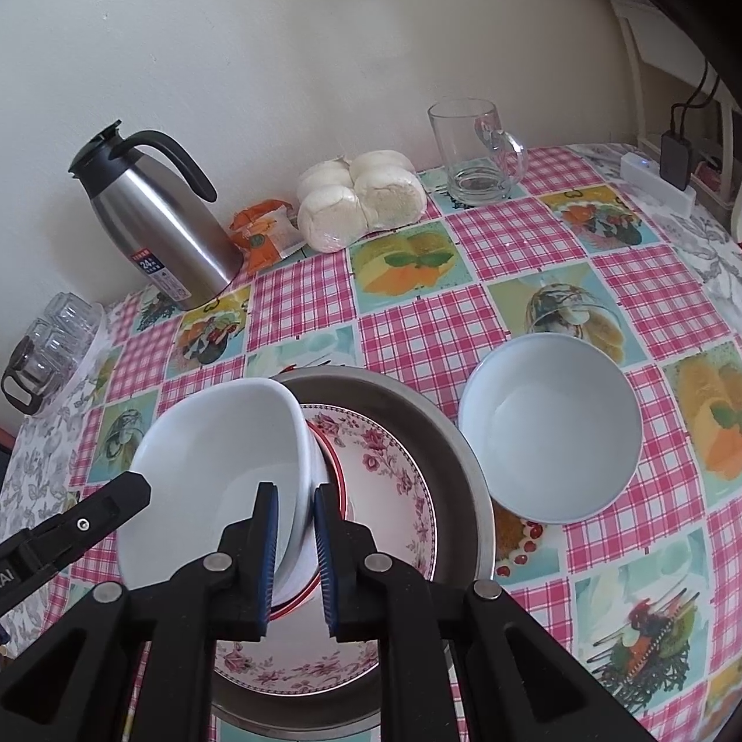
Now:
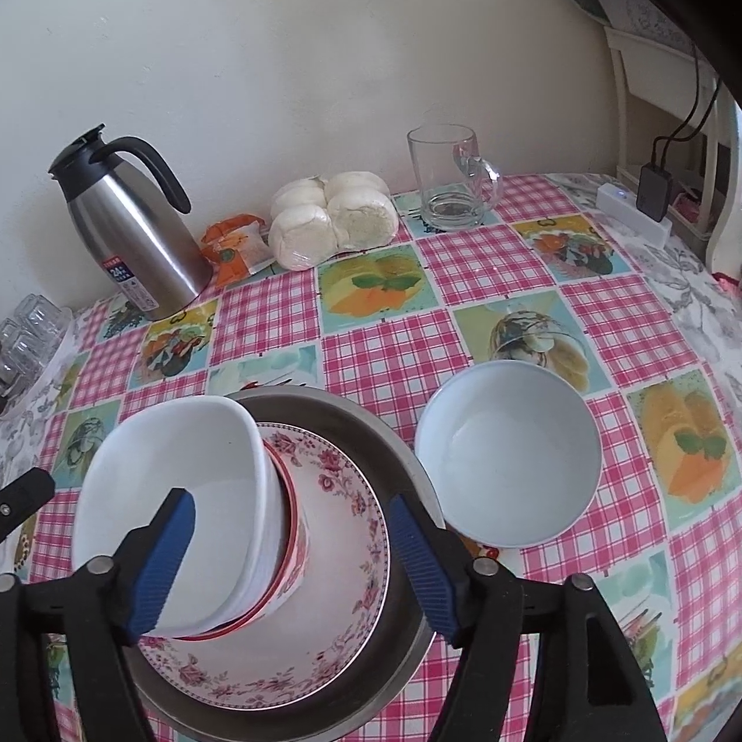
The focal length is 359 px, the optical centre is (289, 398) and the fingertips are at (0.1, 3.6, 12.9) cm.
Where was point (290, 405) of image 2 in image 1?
[332, 385]
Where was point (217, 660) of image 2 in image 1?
[263, 645]
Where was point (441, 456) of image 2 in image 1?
[484, 431]
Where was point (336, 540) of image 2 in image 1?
[382, 519]
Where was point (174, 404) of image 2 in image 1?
[216, 390]
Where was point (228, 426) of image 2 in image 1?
[272, 409]
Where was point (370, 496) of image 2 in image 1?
[416, 473]
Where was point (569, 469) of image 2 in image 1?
[611, 442]
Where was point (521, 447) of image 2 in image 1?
[562, 421]
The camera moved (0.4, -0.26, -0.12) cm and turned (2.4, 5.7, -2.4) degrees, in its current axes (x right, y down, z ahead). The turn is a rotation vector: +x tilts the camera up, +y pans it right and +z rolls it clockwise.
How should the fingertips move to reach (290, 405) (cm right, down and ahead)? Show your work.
Match in image 1: (332, 385)
Lens distortion: small
Corrected for the turn = (332, 385) rotated by (-2.4, -5.7, 2.4) degrees = (296, 401)
Shift in x = 296 - 290 = 6 px, too small to triangulate
Depth by eye ≈ 23.3 cm
Right of the camera = (x - centre x) * depth / focal length = (290 - 289) * 23.3 / 359 = 0.1 cm
Down from the camera = (y - centre y) * depth / focal length = (405 - 398) * 23.3 / 359 = 0.5 cm
From the fingertips = (right, down, depth) - fingertips = (0.1, 0.5, 23.3) - (0.1, 3.6, 12.9) = (0.0, -3.1, 10.4) cm
Between the fingers? no
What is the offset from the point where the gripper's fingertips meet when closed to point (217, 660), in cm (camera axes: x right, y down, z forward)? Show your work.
Match in image 1: (263, 645)
Lens distortion: too large to triangulate
Depth by eye ≈ 17.4 cm
Right of the camera ≈ -4.4 cm
Down from the camera ≈ 16.0 cm
From the fingertips = (right, down, depth) - fingertips = (-4.4, 16.0, 17.4) - (0.1, 3.6, 12.9) = (-4.5, 12.4, 4.5) cm
Between the fingers? no
